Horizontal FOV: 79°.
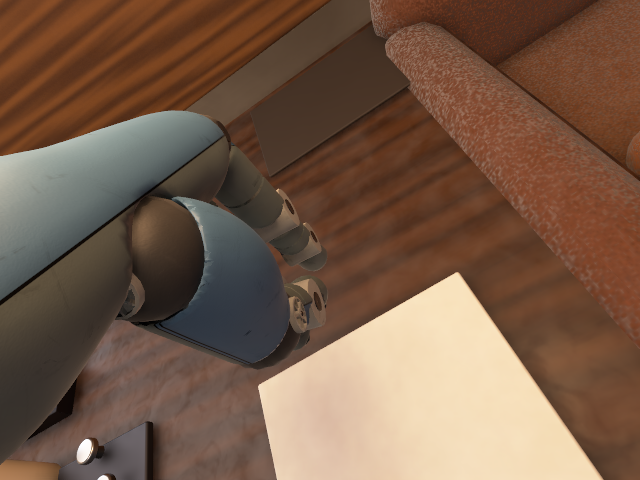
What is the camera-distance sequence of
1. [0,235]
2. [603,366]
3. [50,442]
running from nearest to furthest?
[0,235] < [603,366] < [50,442]

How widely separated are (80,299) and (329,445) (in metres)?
0.386

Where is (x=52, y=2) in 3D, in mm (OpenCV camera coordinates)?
(-568, -504, 826)

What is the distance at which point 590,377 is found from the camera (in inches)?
13.53

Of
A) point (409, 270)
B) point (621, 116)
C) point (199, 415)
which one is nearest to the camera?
point (409, 270)

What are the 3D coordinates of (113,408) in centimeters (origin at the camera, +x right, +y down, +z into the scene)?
(-32.6, 26.6, 61.4)

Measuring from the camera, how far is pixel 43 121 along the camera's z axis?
39.11 inches

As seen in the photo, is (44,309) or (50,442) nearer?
(44,309)

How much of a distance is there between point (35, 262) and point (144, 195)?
1.61 inches

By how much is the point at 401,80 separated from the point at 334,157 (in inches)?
6.75

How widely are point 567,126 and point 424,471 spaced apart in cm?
42.1

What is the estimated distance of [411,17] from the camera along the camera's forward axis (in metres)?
0.677

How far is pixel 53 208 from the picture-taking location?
8.5 centimetres

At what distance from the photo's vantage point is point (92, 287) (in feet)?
0.284

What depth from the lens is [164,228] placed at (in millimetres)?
109

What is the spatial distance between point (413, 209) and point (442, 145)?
0.109 metres

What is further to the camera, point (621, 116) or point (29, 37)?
point (29, 37)

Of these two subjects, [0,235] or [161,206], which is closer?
[0,235]

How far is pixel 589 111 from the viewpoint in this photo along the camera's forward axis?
634mm

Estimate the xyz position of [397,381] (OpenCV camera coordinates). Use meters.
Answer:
(0.081, 0.147, 0.405)

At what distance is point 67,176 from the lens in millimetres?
93

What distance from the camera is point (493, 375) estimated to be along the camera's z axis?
365mm

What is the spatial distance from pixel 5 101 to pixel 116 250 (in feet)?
3.774
